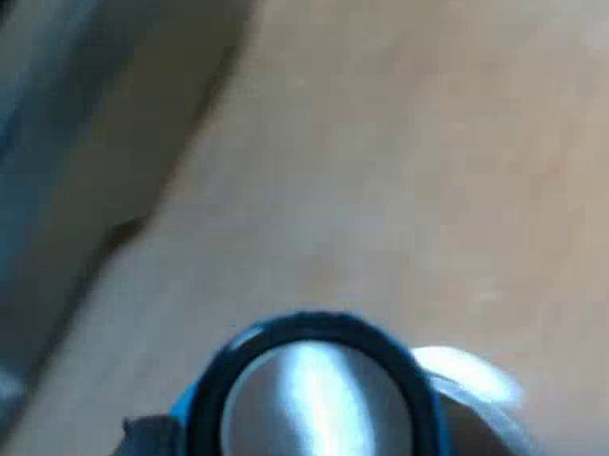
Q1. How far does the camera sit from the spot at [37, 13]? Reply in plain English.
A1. From the viewpoint of this photo, the spot at [37, 13] is 20.1 centimetres away.

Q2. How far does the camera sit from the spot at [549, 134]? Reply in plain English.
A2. From the viewpoint of this photo, the spot at [549, 134] is 25.1 centimetres away.

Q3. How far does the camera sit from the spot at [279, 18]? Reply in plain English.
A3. From the viewpoint of this photo, the spot at [279, 18] is 26.6 centimetres away.

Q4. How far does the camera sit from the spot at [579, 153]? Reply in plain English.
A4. From the viewpoint of this photo, the spot at [579, 153] is 24.9 centimetres away.

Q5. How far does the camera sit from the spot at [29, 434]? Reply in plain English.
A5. From the viewpoint of this photo, the spot at [29, 434] is 22.3 centimetres away.

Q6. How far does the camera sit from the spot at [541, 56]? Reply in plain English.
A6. From the viewpoint of this photo, the spot at [541, 56] is 26.0 centimetres away.

